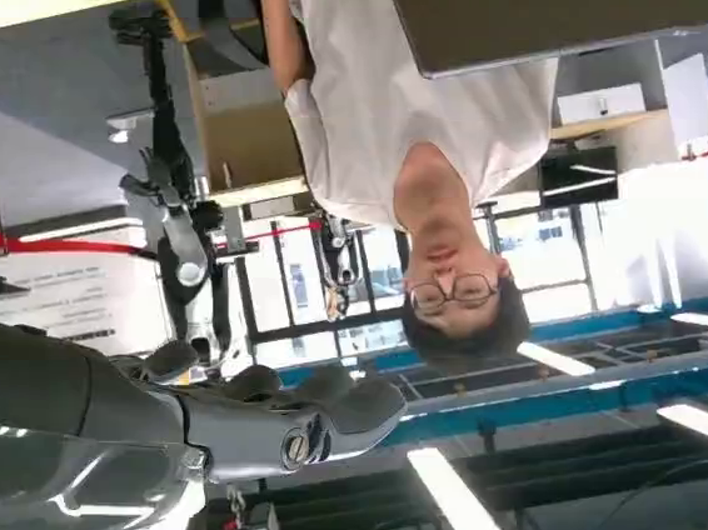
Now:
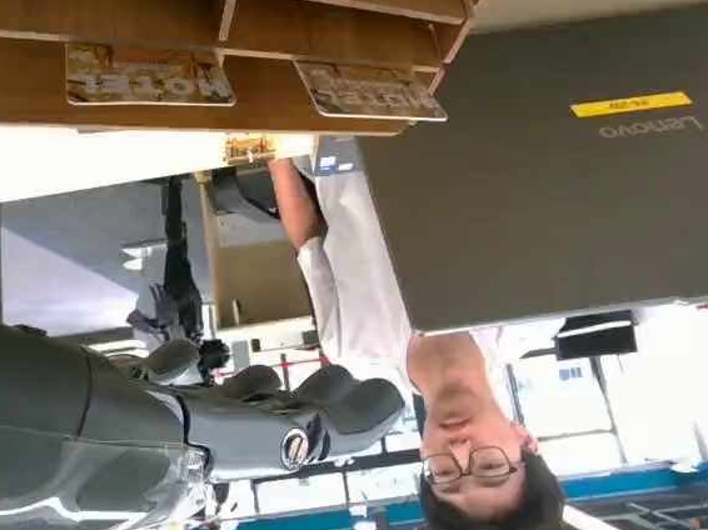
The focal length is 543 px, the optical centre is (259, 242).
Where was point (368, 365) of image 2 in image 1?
[356, 205]
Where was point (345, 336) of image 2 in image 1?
[334, 178]
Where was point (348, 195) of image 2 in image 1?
[337, 29]
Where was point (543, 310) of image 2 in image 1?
[548, 46]
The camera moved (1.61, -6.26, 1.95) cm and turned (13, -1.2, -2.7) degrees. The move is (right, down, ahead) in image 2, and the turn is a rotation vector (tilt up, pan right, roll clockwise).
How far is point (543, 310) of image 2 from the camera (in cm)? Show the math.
Same point in image 1: (548, 46)
Lens distortion: small
Without the rotation = (548, 46) rotated by (-13, 1.2, 2.7) degrees = (553, 189)
Shift in y = 189 - 310 = -121 px
Pixels from centre = 189 - 242 = -53 px
Depth = (focal length * move down - pixels from centre * move ahead) / shift = (543 * (-6.26) - (-53) * 1.95) / (-121) = (-3399.18 - (-103.35)) / (-121) = -3295.83 / (-121) = 27.2 cm
